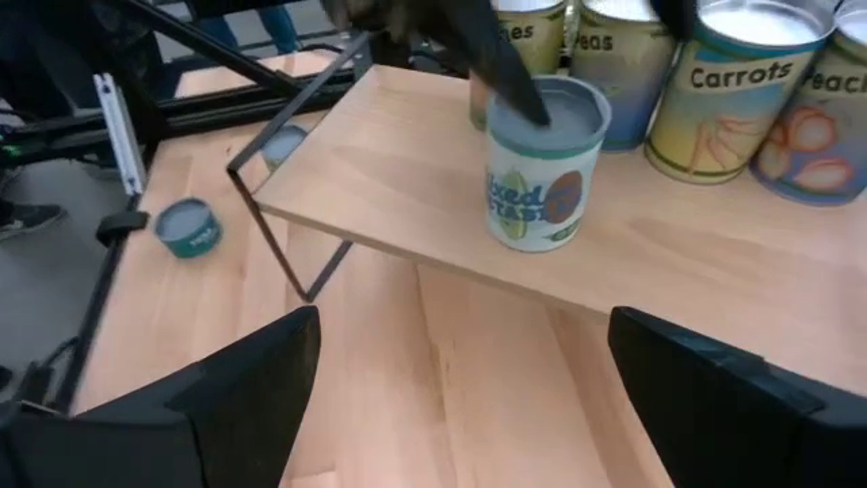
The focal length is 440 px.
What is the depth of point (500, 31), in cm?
16.9
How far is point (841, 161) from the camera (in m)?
0.25
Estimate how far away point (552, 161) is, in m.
0.22
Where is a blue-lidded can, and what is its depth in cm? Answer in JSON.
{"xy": [187, 229], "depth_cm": 47.8}
